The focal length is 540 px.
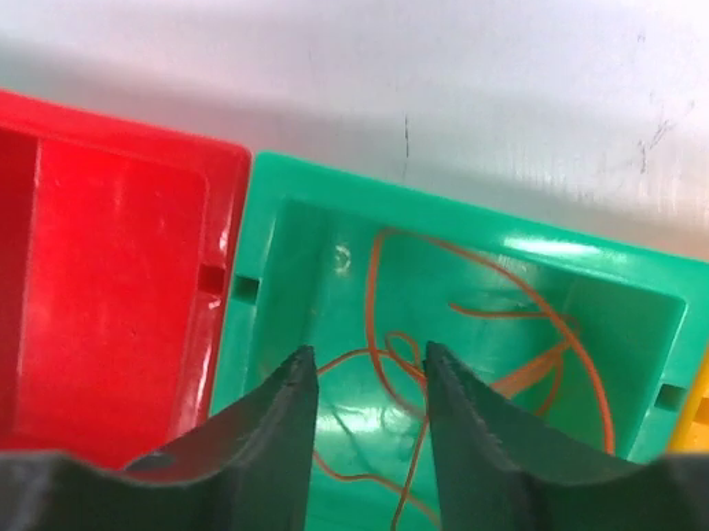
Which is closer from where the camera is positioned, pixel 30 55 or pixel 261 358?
pixel 261 358

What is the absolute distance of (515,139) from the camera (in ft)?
0.651

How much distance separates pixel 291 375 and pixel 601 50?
16.0 centimetres

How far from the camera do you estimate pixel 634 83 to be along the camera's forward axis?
0.190 meters

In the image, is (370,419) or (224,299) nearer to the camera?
(224,299)

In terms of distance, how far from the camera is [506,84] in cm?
19.6

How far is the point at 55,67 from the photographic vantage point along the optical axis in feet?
0.708

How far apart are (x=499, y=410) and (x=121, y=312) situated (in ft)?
0.599

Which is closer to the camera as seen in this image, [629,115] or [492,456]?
[492,456]

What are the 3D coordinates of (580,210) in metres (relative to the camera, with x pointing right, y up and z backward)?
(0.085, 0.021, -0.200)

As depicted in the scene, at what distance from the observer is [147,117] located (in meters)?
0.214

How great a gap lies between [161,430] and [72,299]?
2.65 inches

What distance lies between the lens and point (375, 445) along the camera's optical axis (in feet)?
0.730

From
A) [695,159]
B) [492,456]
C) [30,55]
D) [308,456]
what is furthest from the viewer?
[30,55]

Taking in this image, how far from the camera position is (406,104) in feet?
0.661

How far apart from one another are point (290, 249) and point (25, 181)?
0.130m

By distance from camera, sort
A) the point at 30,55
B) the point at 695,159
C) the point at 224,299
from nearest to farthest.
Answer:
the point at 224,299, the point at 695,159, the point at 30,55

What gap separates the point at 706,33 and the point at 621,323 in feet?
0.370

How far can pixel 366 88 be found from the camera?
0.664 feet

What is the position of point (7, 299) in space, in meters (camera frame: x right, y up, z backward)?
(-0.141, -0.014, -0.221)

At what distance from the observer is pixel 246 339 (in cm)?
14.1

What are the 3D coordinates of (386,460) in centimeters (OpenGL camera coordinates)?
(1.4, -8.3, -22.3)

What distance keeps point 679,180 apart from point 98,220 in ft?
0.739
